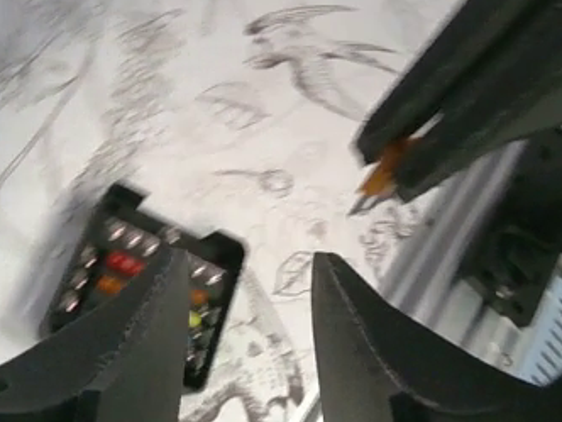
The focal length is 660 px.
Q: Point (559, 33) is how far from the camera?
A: 4.7 in
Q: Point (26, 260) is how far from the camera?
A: 13.5 in
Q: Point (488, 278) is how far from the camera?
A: 19.2 in
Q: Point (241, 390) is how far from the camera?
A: 15.0 in
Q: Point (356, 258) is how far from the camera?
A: 17.7 in
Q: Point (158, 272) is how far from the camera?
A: 4.9 in
